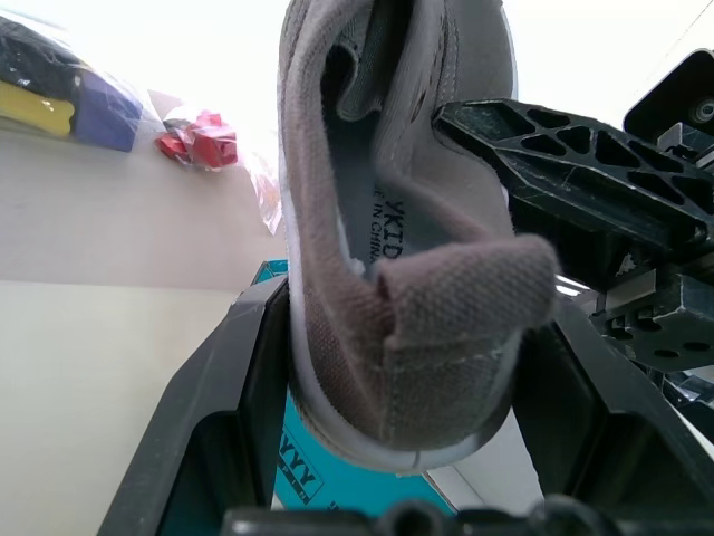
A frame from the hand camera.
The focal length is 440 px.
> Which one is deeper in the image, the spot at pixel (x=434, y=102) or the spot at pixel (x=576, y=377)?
the spot at pixel (x=434, y=102)
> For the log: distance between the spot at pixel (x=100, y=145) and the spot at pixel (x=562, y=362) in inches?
17.5 inches
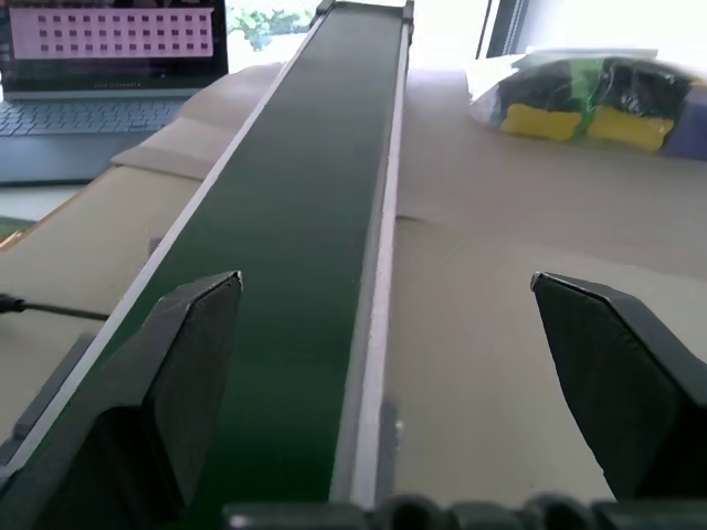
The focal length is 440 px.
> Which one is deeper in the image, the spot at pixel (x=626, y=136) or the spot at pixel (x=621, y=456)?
the spot at pixel (x=626, y=136)
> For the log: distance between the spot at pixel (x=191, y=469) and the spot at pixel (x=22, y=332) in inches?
7.9 inches
